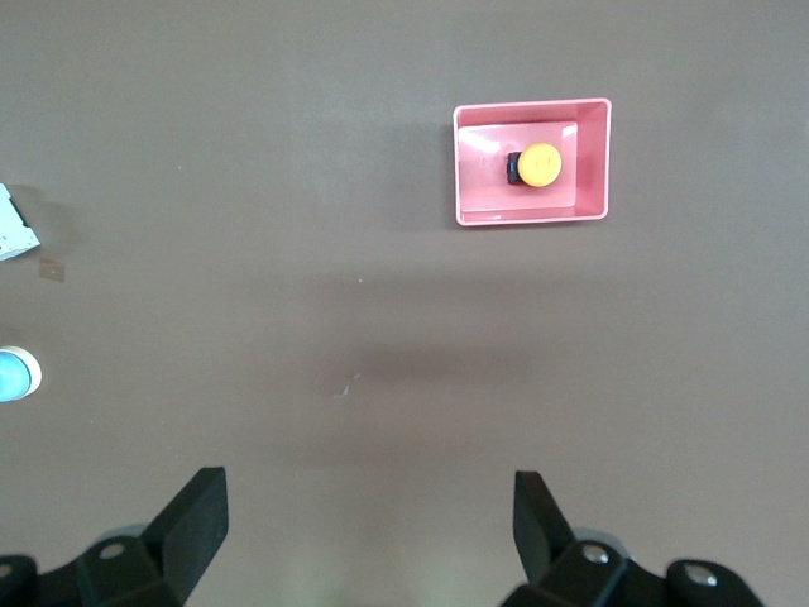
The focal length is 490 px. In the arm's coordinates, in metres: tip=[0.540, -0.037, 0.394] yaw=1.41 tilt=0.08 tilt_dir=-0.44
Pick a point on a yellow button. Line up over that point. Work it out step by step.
Yellow button: at (540, 161)
Going straight down, the gripper lands at: (403, 288)
Gap right in the picture ≈ 0.129 m
Gap up in the picture ≈ 0.131 m
Picture right, in the arm's axes = (cos(yaw), sin(yaw)) = (cos(1.41), sin(1.41)) = (0.160, 0.987)
Picture up, in the arm's axes = (-sin(yaw), cos(yaw)) = (-0.987, 0.160)
Move = gap right × picture right + gap up × picture up = 0.129 × (0.160, 0.987) + 0.131 × (-0.987, 0.160) = (-0.109, 0.148) m
New position = tip + move = (0.540, -0.037) + (-0.109, 0.148) = (0.431, 0.111) m
Length of the move = √((-0.109)² + 0.148²) = 0.184 m
Lined up before moving (within 0.02 m)? 0.184 ≥ 0.02, so no
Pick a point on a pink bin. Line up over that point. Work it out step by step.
Pink bin: at (489, 132)
Going straight down, the gripper lands at: (403, 288)
Gap right in the picture ≈ 0.093 m
Gap up in the picture ≈ 0.168 m
Picture right, in the arm's axes = (cos(yaw), sin(yaw)) = (cos(1.41), sin(1.41)) = (0.160, 0.987)
Picture up, in the arm's axes = (-sin(yaw), cos(yaw)) = (-0.987, 0.160)
Move = gap right × picture right + gap up × picture up = 0.093 × (0.160, 0.987) + 0.168 × (-0.987, 0.160) = (-0.151, 0.119) m
New position = tip + move = (0.540, -0.037) + (-0.151, 0.119) = (0.389, 0.082) m
Length of the move = √((-0.151)² + 0.119²) = 0.192 m
Lined up before moving (within 0.02 m)? 0.192 ≥ 0.02, so no
